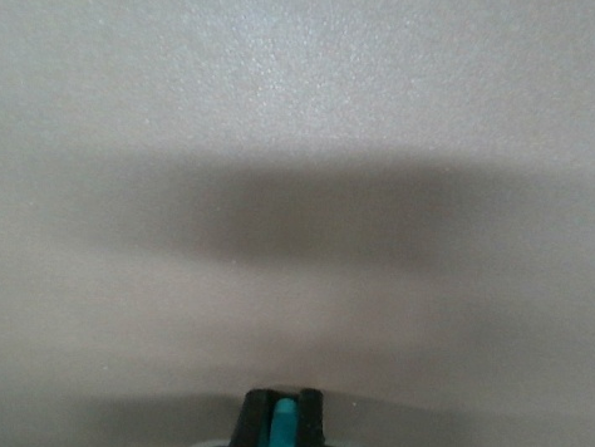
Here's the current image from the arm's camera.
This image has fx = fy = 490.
### What is the direct line distance between the teal letter at [280, 445] and the spot at [266, 222]? A rough figure will do.
~7 cm.

### Quick check: how far is the spot at [565, 104] from the spot at [214, 242]? A rough figure will do.
~11 cm.

### Estimate the distance from the camera to the spot at [565, 104]. A rough figure will do.
~13 cm.

### Find the distance between the spot at [266, 222] and the camera. A rough figure will do.
~14 cm.

### How far is the spot at [392, 195] from where the picture was taken? A rough figure will do.
~14 cm.

### Let me know whether the teal letter at [280, 445] is farther from the camera than 6.8 cm.
Yes.

